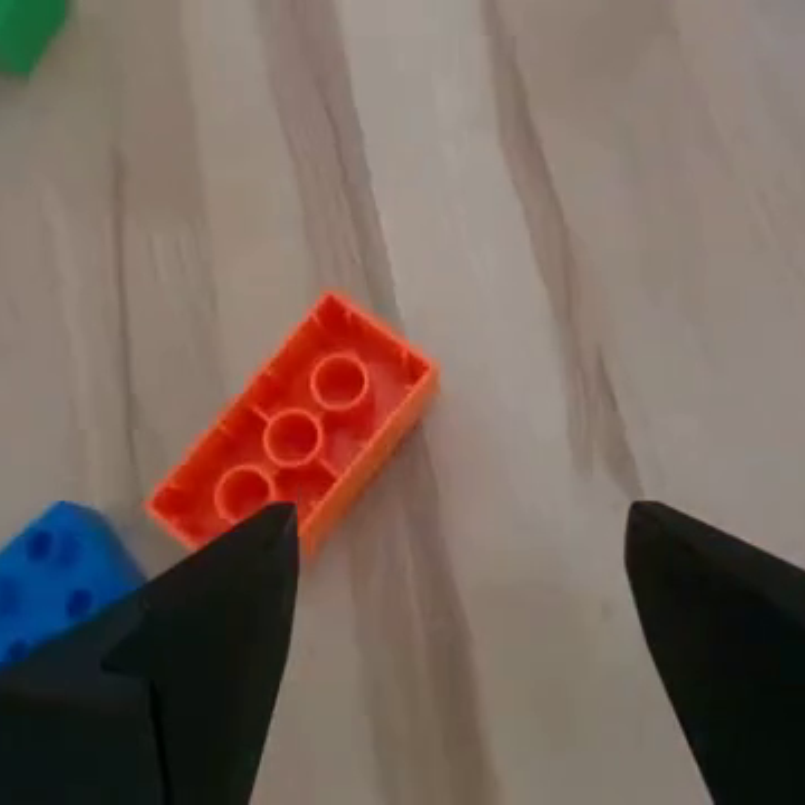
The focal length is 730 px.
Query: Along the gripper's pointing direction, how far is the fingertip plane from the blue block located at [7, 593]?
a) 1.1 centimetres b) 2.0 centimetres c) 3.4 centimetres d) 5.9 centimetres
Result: c
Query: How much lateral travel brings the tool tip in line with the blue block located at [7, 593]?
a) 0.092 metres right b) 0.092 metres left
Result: b
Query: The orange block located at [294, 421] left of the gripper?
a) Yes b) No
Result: a
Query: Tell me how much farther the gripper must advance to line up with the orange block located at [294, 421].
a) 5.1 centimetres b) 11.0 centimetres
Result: a
